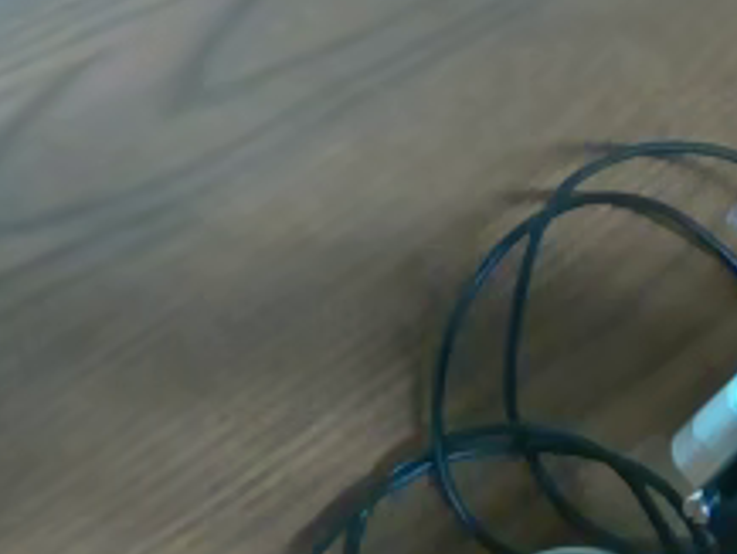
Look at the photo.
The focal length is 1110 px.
How much deeper does the point at (545, 232) sit in the image than the point at (674, 538)?
a) 1.7 centimetres b) 3.3 centimetres c) 6.4 centimetres
-> c
How much deeper does the point at (409, 25) sit in the image than the point at (42, 249)?
a) 4.7 centimetres b) 7.4 centimetres
-> b
What's the depth of the point at (670, 317) in this frame?
a) 25.2 centimetres b) 45.4 centimetres
-> b
What is the depth value of the point at (572, 385)?
a) 105.4 centimetres b) 43.5 centimetres c) 67.7 centimetres
-> b
How far away from the viewer does the point at (185, 178) sit?
a) 21.6 centimetres b) 14.7 centimetres c) 31.9 centimetres d) 47.0 centimetres
-> d
